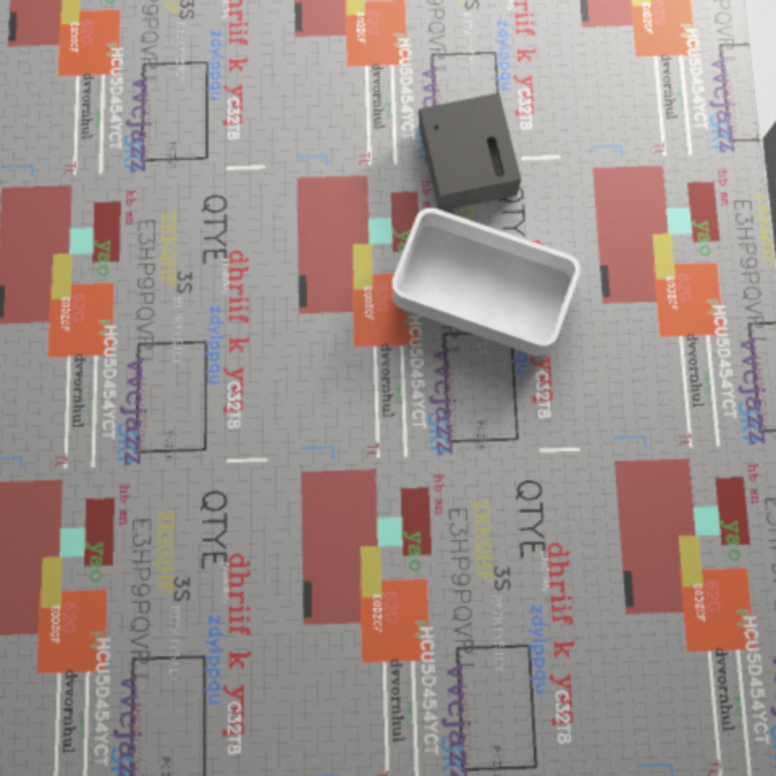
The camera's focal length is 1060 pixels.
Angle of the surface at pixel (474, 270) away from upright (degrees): 90°
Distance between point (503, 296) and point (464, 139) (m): 0.135 meters
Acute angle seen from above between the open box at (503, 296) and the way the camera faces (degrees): 65°
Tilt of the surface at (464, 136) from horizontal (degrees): 0°
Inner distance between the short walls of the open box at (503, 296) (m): 0.133 meters
